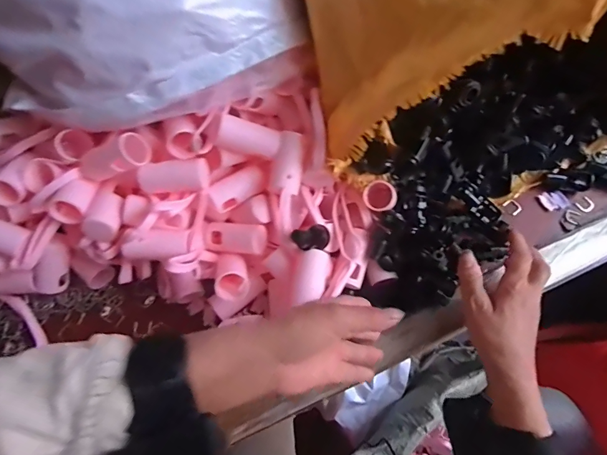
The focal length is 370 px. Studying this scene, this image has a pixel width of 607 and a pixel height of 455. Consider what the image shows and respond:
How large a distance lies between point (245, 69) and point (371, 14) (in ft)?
0.393

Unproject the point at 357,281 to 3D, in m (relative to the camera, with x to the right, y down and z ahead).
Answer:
(0.057, 0.057, 0.388)

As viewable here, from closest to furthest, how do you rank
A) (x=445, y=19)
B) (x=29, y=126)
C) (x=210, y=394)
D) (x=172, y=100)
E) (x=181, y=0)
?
(x=210, y=394)
(x=445, y=19)
(x=181, y=0)
(x=172, y=100)
(x=29, y=126)

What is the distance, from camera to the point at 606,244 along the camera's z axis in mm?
431

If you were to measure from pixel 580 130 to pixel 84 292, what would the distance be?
62.6 cm

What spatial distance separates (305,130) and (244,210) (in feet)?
0.349

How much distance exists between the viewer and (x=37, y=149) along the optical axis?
394 millimetres

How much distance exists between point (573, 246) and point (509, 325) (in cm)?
18.5

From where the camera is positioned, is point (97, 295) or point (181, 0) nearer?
point (181, 0)

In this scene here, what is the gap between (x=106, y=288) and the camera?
1.418ft

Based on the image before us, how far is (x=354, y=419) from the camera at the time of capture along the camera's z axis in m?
0.724

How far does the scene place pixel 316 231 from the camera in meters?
0.357

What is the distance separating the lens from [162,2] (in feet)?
0.953

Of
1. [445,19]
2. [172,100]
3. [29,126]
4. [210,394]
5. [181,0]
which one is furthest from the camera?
[29,126]

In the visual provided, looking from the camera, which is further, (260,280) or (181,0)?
(260,280)

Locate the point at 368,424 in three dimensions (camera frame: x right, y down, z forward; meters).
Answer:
(0.127, 0.388, 0.726)

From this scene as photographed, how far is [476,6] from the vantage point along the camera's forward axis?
0.257 meters

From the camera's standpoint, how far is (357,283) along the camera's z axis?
1.273 feet

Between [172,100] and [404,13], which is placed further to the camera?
[172,100]

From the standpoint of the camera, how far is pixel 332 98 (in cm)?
35.4

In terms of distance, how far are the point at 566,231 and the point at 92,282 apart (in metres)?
0.560

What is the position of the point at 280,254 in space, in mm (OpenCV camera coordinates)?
(-24, 28, 382)

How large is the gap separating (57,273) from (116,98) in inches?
8.24
